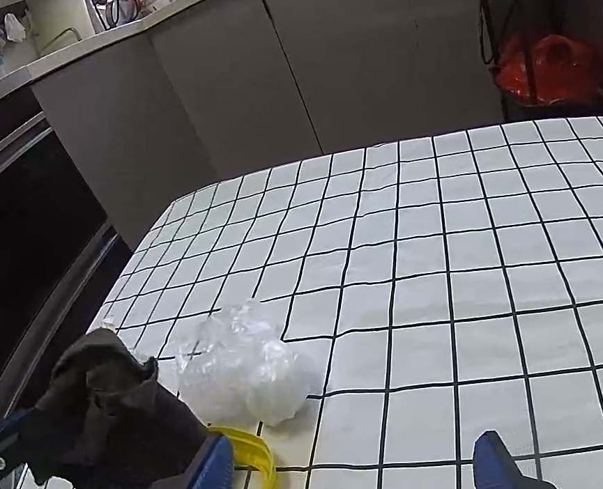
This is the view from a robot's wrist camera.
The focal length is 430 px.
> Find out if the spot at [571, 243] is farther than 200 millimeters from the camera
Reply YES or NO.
YES
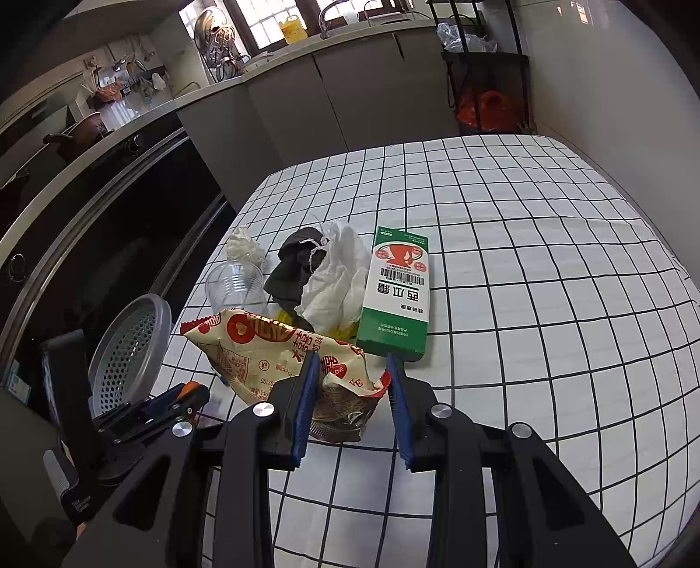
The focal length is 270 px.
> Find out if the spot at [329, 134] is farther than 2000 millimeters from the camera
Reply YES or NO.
NO
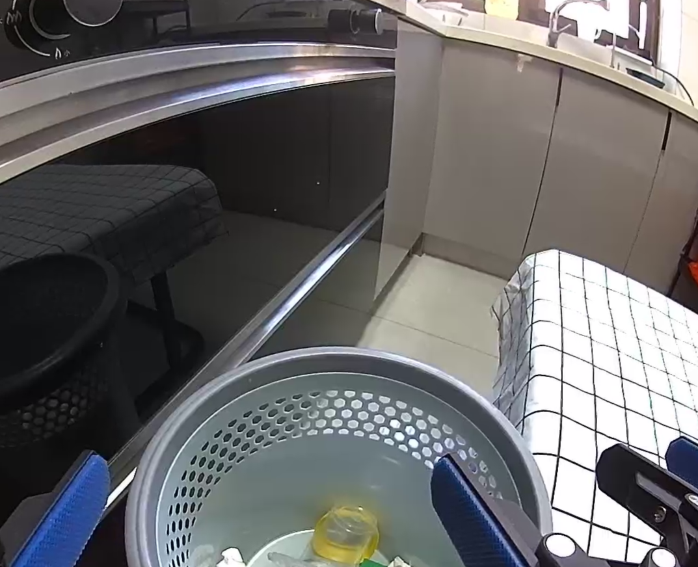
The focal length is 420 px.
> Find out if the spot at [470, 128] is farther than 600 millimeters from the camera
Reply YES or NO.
YES
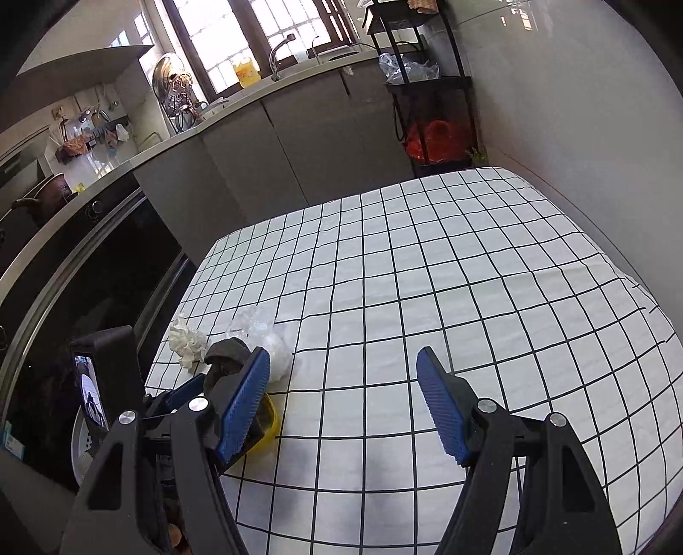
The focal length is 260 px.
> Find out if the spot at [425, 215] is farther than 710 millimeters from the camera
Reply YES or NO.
NO
